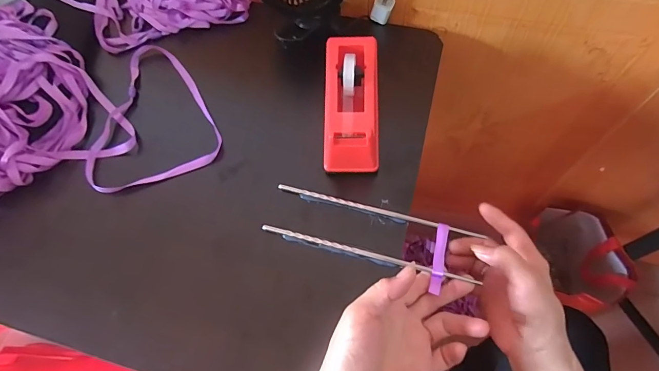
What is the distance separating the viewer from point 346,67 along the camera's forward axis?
1.255 ft

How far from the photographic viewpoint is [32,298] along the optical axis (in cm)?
41.3

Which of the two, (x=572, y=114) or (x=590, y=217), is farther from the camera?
(x=590, y=217)

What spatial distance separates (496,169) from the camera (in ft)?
2.65

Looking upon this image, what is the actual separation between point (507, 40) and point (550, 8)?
0.230 feet

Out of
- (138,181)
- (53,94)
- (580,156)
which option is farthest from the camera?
(580,156)

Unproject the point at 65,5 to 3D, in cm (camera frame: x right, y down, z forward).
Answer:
(-39.1, -26.8, 54.8)

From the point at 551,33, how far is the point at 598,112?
0.21 meters

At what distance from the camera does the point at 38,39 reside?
498 mm

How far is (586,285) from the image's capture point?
89.8 cm

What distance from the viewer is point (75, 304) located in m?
0.39

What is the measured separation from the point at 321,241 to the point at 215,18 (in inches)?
15.26

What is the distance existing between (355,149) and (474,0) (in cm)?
30.4

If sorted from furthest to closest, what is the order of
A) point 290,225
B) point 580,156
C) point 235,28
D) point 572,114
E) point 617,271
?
point 617,271 → point 580,156 → point 572,114 → point 235,28 → point 290,225

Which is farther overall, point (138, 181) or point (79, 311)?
point (138, 181)

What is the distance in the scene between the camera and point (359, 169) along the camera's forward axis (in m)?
0.40

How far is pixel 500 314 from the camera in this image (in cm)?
34.6

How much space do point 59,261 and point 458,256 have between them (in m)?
0.44

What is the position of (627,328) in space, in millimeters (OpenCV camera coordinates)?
(881, 419, 1043)

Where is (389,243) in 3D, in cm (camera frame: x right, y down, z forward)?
(6.3, 5.9, 37.0)

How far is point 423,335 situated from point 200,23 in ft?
1.68

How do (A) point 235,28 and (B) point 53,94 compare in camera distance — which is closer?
(B) point 53,94

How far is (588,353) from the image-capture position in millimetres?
544
